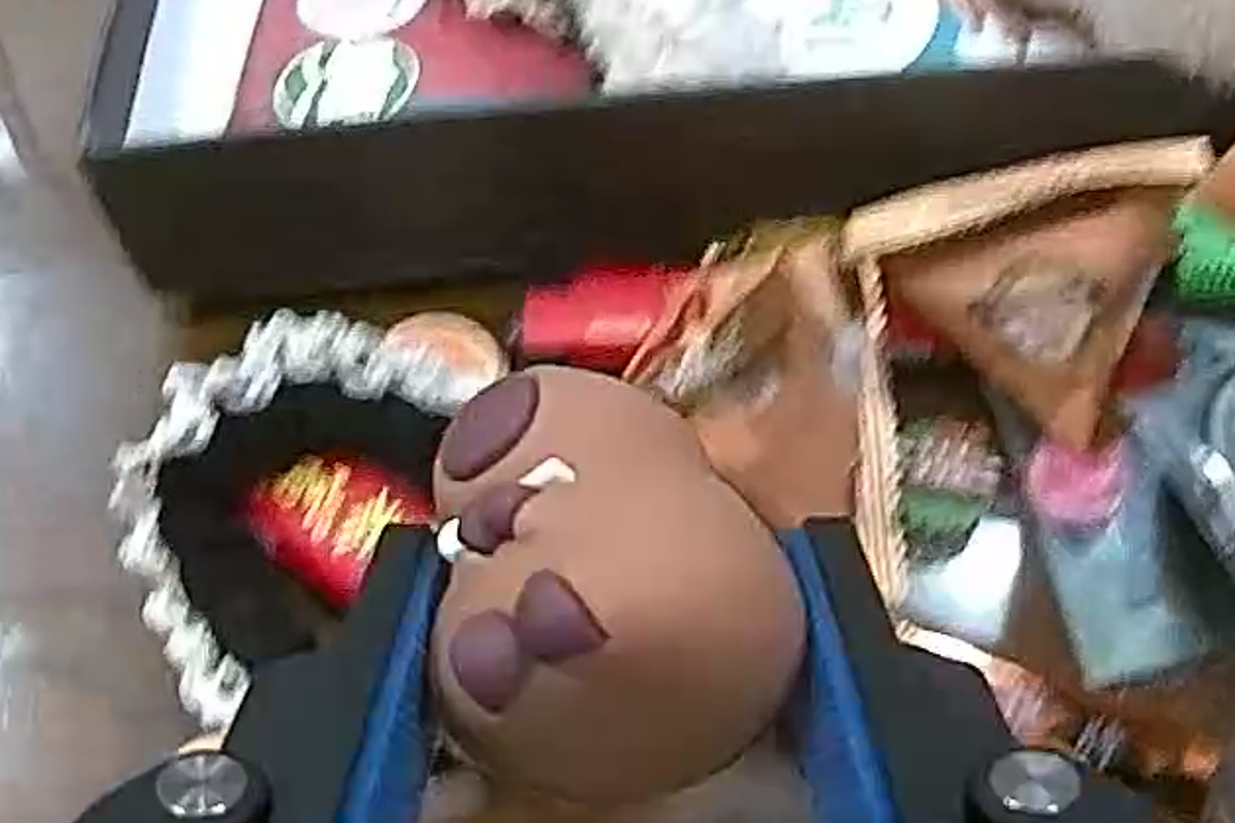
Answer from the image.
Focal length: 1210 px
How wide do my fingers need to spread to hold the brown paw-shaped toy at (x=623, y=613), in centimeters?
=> About 3.2 cm, judging by the image.
